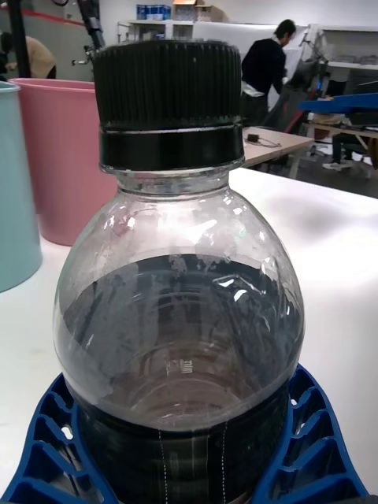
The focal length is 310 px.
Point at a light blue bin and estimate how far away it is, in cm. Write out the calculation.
Position in the image: (20, 249)
Endpoints: (20, 115), (20, 282)
Size in pixels = 282 − 115 = 167 px
Actual size ≈ 20.0 cm
Depth = focal length × actual size / size in pixels = 310 × 20.0 / 167 = 37.1 cm
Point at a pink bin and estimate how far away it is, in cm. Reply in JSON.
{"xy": [61, 128], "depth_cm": 38.7}
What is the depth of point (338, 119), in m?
3.30
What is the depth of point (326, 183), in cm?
395.6
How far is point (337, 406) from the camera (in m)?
0.28
